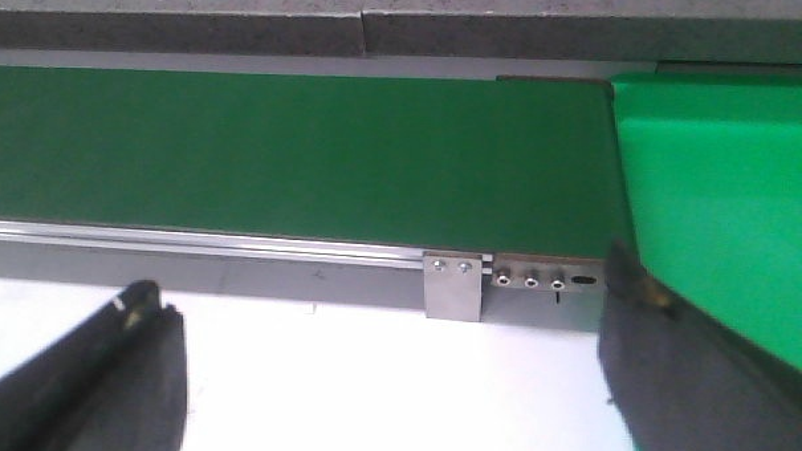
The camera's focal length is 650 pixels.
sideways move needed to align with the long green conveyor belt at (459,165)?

Right: 1.9 inches.

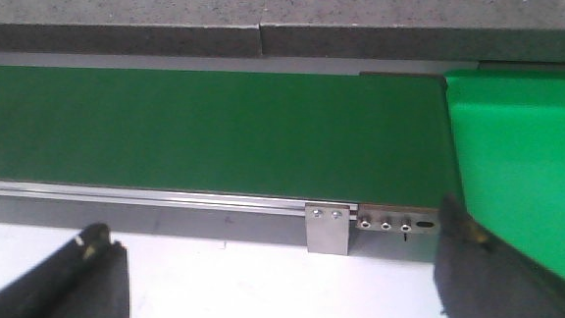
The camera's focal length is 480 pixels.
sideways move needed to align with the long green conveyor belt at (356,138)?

Right: 2.7 inches.

